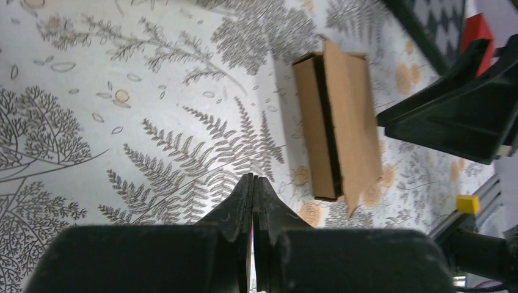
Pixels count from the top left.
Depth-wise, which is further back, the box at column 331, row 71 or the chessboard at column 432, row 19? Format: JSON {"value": "chessboard"}
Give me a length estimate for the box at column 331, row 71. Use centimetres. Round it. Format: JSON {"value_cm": 14}
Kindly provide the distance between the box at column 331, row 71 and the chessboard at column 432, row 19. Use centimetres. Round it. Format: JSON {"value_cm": 30}
